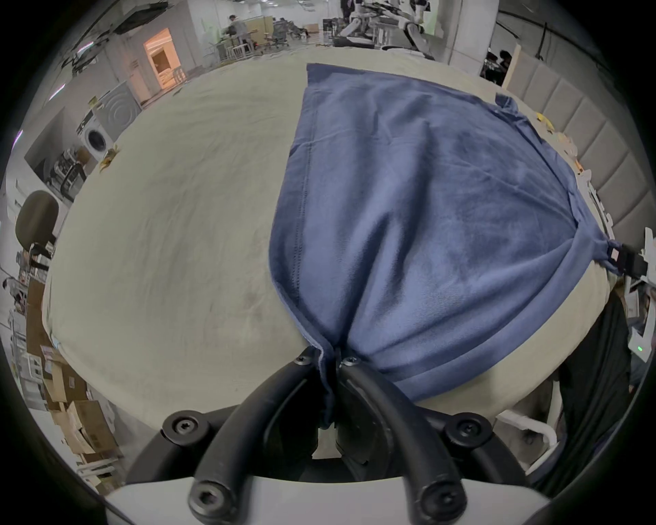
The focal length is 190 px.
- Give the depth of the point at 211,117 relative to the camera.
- Roughly 20.9 centimeters
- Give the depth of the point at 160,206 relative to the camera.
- Roughly 15.6 centimeters
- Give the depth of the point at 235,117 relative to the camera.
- Roughly 20.0 centimeters
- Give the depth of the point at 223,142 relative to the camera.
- Roughly 18.0 centimeters
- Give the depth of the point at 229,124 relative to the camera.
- Roughly 19.5 centimeters
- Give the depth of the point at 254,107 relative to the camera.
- Roughly 20.5 centimeters
